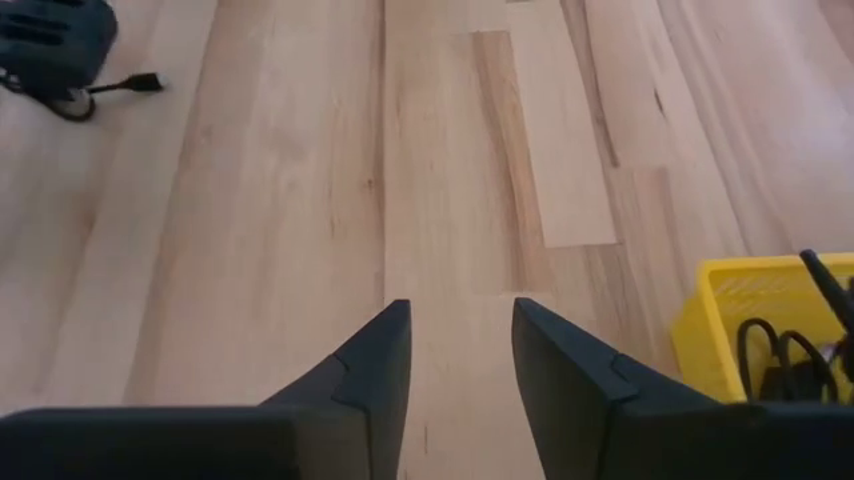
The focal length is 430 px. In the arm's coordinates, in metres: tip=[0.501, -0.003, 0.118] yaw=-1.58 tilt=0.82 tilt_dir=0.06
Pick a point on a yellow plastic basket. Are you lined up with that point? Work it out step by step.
Yellow plastic basket: at (767, 334)
Spot straight below the gripper: (460, 386)
Gap right in the picture ≈ 0.155 m
Gap up in the picture ≈ 0.023 m
Picture right, in the arm's axes = (cos(yaw), sin(yaw)) = (cos(-1.58), sin(-1.58)) = (-0.009, -1.000)
Picture up, in the arm's axes = (-sin(yaw), cos(yaw)) = (1.000, -0.009)
Move = gap right × picture right + gap up × picture up = 0.155 × (-0.009, -1.000) + 0.023 × (1.000, -0.009) = (0.022, -0.155) m
Goal = tip + move = (0.501, -0.003) + (0.022, -0.155) = (0.523, -0.158) m
Length of the move = √(0.022² + (-0.155)²) = 0.157 m
Lined up (within 0.02 m)? 0.157 ≥ 0.02, so no
